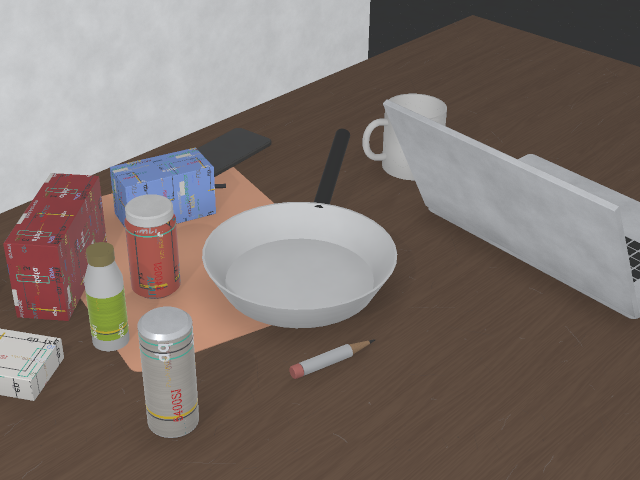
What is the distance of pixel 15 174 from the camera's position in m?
1.74

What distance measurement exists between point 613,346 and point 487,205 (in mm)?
233

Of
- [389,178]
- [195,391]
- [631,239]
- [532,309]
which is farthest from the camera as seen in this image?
[389,178]

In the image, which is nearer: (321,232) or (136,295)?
(136,295)

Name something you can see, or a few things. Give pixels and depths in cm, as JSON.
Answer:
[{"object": "can", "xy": [169, 371], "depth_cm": 98.1}, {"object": "laptop", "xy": [528, 209], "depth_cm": 119.1}]

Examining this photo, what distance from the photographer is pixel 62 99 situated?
175.5 centimetres

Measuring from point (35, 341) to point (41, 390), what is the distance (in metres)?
0.06

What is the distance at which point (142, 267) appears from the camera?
120.2 cm

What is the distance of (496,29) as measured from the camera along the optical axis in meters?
2.01

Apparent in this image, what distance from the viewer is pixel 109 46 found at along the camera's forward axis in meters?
1.79

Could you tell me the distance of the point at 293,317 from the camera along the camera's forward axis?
116.2 centimetres

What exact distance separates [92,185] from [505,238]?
0.53 m

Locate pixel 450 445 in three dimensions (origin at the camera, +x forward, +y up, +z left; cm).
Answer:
(103.0, -21.0, -13.3)

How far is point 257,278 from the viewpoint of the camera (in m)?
1.27

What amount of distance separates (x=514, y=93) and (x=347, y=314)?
727mm

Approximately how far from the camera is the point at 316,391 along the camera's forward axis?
109.7 cm

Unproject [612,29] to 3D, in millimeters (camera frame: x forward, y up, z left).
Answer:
(3752, 782, -1087)

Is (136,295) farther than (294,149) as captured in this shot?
No
